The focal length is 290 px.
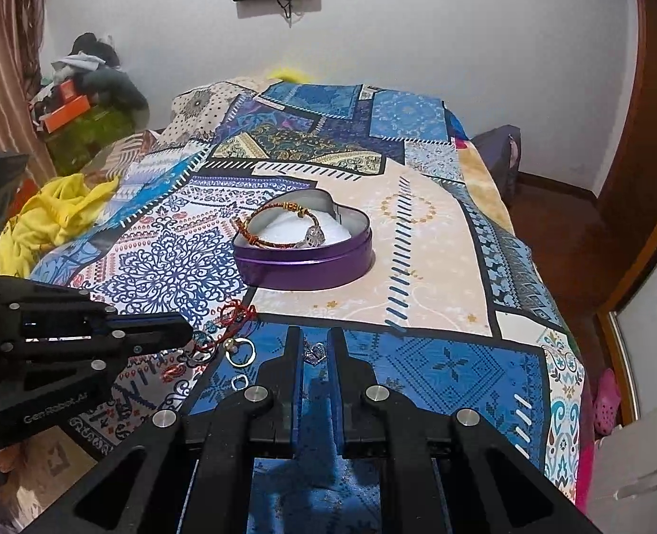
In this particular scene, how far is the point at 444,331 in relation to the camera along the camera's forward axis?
16.2 centimetres

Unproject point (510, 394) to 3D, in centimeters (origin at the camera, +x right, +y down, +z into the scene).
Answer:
(10.1, 7.0, 12.8)

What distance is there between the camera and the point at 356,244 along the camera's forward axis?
0.634 feet

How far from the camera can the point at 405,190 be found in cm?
30.1

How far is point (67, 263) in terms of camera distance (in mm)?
199

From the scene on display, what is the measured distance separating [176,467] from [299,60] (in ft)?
5.05

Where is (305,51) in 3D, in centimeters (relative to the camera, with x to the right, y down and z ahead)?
(-9.3, -103.3, 113.3)

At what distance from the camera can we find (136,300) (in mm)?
200

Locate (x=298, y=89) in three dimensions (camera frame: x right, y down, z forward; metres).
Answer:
(-0.079, -0.520, 0.743)

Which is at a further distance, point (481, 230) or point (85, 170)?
point (85, 170)

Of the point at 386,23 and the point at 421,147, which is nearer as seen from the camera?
the point at 421,147

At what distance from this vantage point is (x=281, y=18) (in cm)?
100.1

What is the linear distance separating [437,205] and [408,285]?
0.399 feet

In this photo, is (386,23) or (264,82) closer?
(264,82)

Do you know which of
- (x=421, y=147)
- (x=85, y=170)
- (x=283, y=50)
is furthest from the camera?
(x=283, y=50)

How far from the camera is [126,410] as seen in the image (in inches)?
5.14

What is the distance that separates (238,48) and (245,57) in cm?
6.6

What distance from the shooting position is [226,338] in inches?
7.00

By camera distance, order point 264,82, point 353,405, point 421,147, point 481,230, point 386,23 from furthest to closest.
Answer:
point 386,23 > point 264,82 > point 421,147 > point 481,230 > point 353,405

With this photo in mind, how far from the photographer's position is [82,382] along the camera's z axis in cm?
7.6

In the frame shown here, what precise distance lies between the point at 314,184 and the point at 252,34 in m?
1.32

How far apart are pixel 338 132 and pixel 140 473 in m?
0.69

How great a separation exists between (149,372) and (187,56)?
1.67 meters
